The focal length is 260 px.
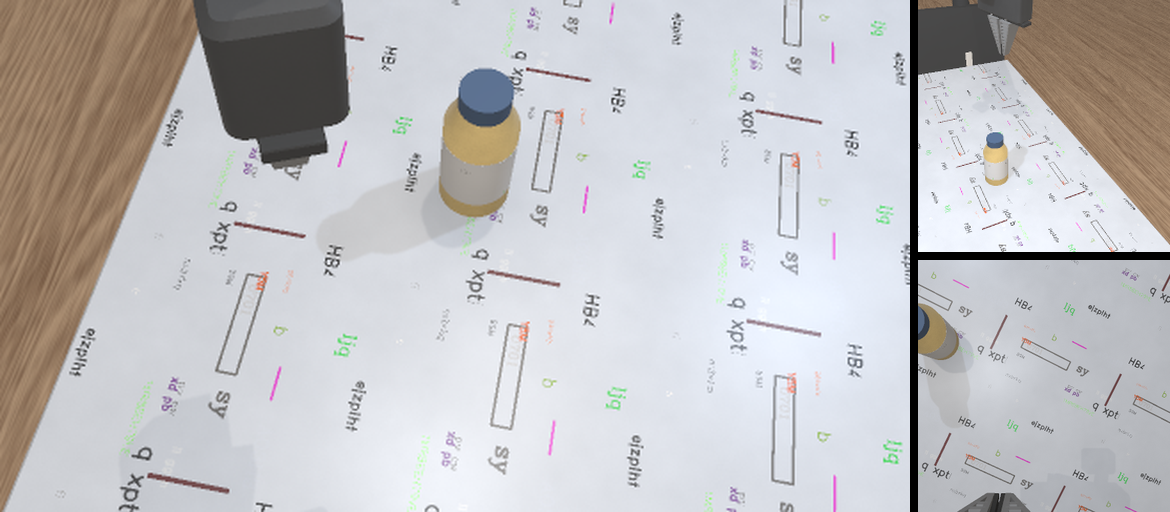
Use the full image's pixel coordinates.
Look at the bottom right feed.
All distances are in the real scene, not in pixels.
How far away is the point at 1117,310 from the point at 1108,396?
0.105 m

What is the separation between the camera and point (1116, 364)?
0.331m

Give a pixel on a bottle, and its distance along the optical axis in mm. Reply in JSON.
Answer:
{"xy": [922, 330], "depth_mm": 210}

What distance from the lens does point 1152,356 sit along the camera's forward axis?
1.105 feet

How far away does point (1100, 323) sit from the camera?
0.329m

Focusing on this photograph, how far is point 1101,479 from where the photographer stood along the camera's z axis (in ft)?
1.076

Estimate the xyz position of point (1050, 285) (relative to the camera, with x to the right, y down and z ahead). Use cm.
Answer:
(0.7, -11.9, 32.2)

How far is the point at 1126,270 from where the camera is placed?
13.13 inches

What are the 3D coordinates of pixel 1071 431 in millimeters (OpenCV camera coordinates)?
(35, 58, 324)

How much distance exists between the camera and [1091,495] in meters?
0.326

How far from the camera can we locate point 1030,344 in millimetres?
319

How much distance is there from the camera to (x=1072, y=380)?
0.325m
